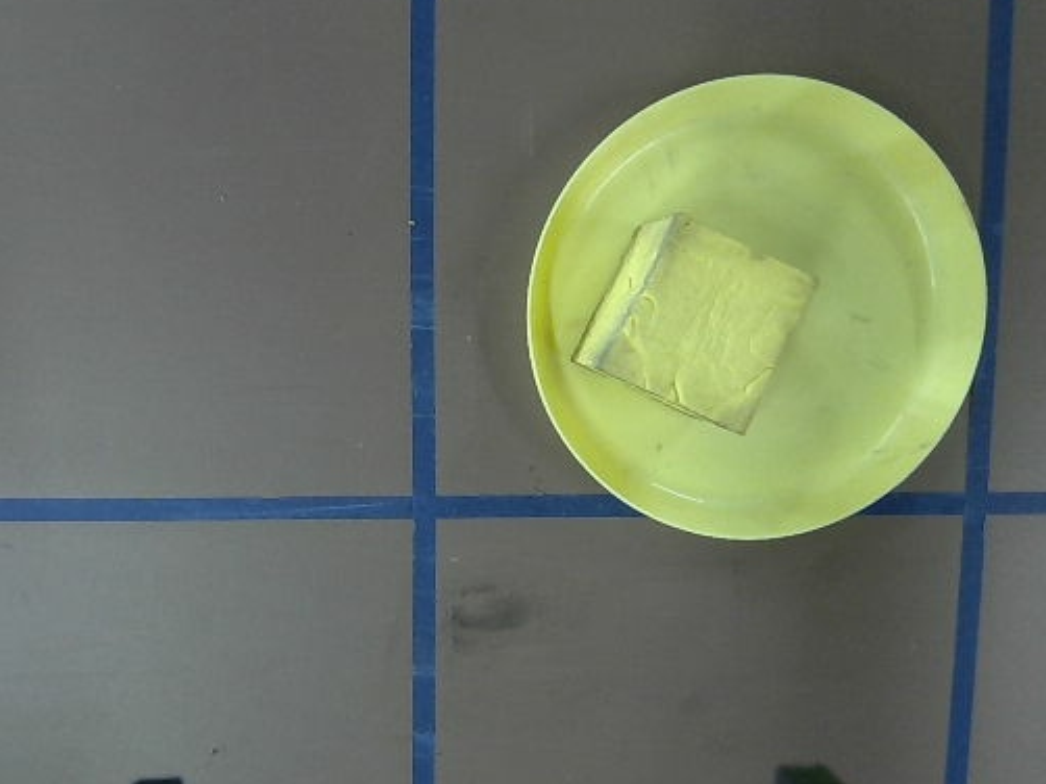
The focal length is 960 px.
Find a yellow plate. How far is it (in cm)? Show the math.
Pixel: (797, 165)
Opposite edges: (591, 472), (922, 141)
Span in the image = sqrt((922 - 591)^2 + (472 - 141)^2) = 468 px
True span: about 18.4 cm
Distance = focal length * true span / span in the image = 960 * 18.4 / 468 = 37.7 cm
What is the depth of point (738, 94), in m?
0.38
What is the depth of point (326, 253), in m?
0.40
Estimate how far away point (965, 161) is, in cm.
39.8
